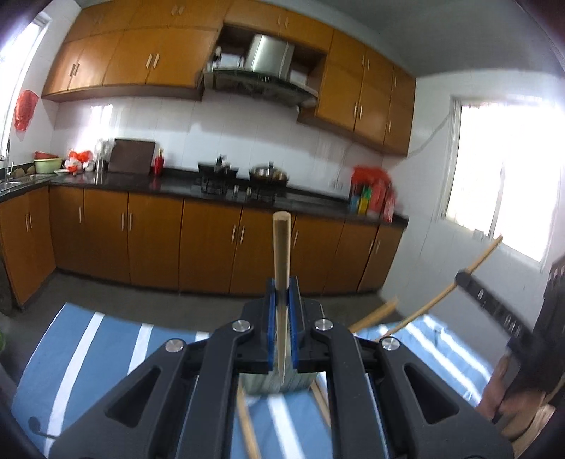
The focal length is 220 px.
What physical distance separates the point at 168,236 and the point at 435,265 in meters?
2.13

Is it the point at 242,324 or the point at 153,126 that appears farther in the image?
the point at 153,126

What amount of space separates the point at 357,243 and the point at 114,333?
177.8 centimetres

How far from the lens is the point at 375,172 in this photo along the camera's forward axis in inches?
82.71

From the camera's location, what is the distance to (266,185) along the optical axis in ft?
5.33

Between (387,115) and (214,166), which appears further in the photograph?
(387,115)

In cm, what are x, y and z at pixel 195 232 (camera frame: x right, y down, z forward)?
(-56.4, 0.9, 133.7)

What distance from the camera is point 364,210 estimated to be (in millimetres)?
2087

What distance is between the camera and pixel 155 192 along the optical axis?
1173 mm

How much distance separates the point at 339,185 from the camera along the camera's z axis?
2.21m

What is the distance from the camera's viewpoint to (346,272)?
6.079 ft

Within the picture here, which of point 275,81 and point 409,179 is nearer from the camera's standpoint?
point 275,81

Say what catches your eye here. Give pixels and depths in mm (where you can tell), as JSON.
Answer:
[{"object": "wooden chopstick", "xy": [281, 254], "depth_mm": 94}, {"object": "pale green holder", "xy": [278, 382]}, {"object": "bright window", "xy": [505, 176]}, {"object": "blue striped cloth", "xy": [88, 338]}]

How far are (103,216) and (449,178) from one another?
9.170 ft

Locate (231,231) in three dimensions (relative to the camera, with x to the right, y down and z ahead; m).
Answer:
(-0.335, 0.002, 1.415)

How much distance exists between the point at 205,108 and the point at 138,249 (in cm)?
126.7

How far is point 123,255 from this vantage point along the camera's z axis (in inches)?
47.56

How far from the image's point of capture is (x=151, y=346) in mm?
347
